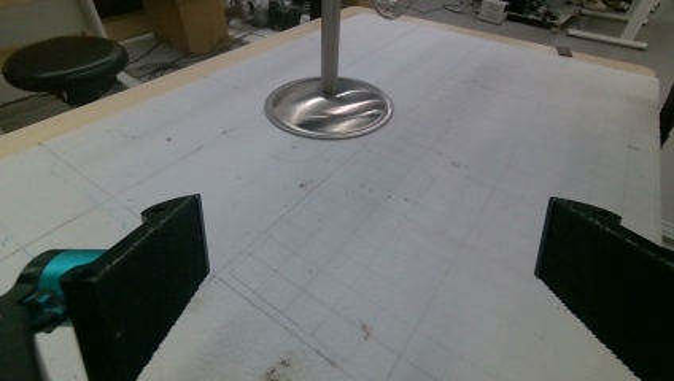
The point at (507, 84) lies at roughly 0.464 meters from the camera.
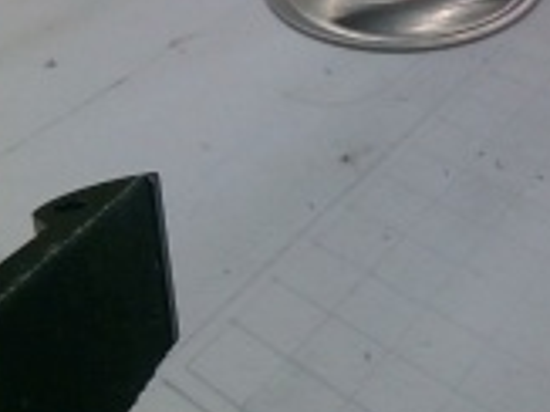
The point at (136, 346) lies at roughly 0.094 meters from the camera.
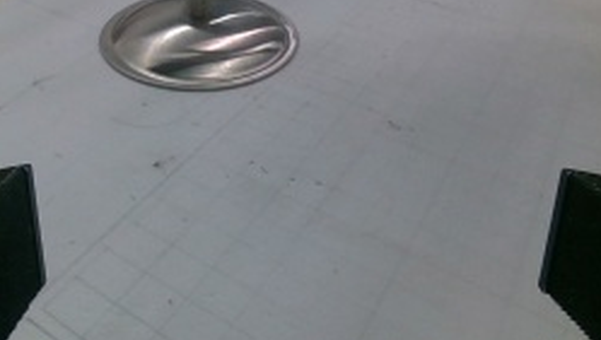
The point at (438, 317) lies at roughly 0.235 meters from the camera.
